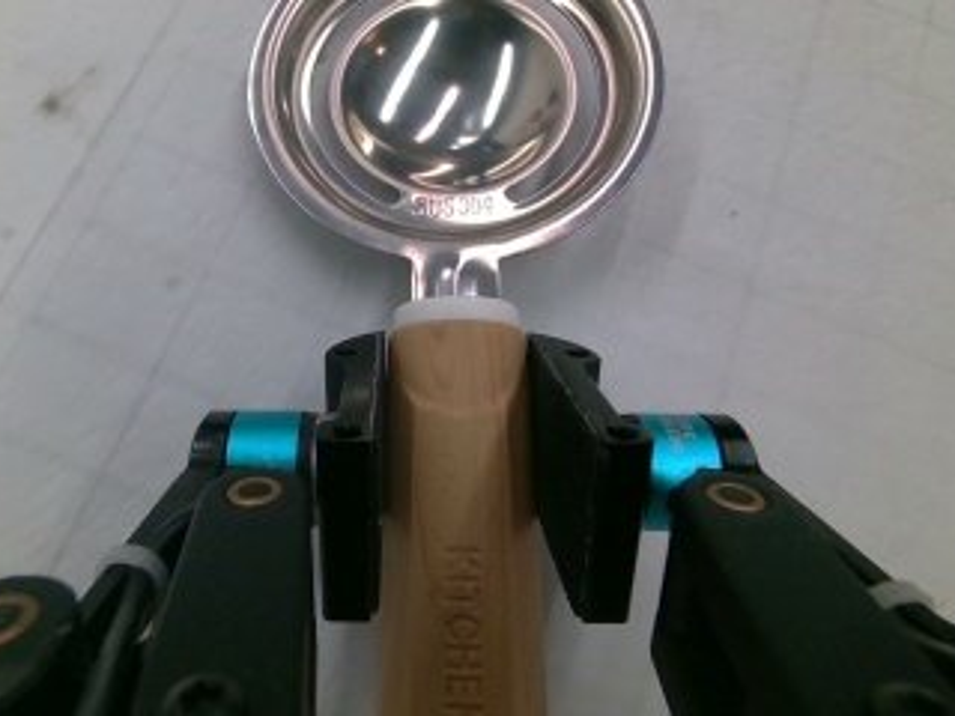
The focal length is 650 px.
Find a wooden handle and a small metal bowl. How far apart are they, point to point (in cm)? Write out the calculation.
Wooden handle: at (461, 583), depth ~ 7.7 cm
Small metal bowl: at (452, 111), depth ~ 10.8 cm
Difference in the image plane ~ 6.8 cm
Depth difference = 10.8 - 7.7 = 3.1 cm
Straight-line distance = sqrt(difference in the image plane**2 + depth difference**2) = sqrt(6.8**2 + 3.1**2) = 7.5 cm
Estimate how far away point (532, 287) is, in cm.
12.2
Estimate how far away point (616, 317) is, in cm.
12.1
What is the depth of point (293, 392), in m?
0.113
